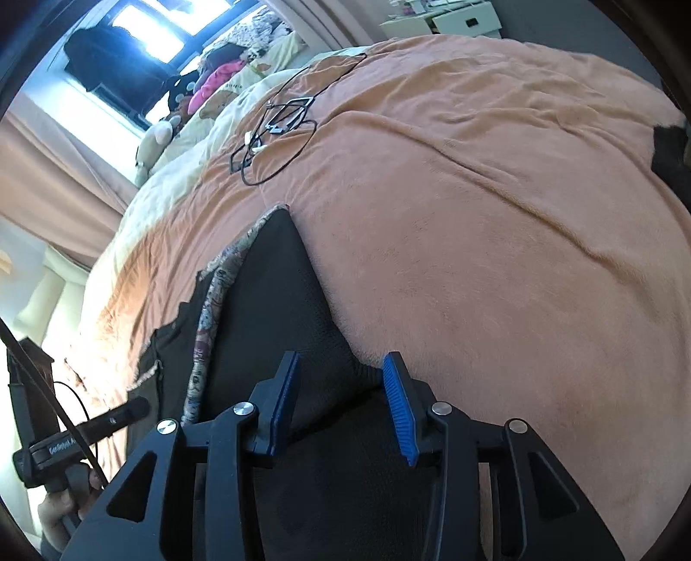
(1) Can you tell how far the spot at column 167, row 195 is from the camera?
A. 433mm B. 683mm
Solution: B. 683mm
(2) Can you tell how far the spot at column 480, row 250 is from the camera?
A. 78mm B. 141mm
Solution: B. 141mm
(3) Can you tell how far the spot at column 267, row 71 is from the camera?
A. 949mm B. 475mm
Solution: A. 949mm
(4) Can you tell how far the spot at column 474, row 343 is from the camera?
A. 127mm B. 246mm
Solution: A. 127mm
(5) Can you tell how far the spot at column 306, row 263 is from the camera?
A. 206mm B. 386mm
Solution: A. 206mm
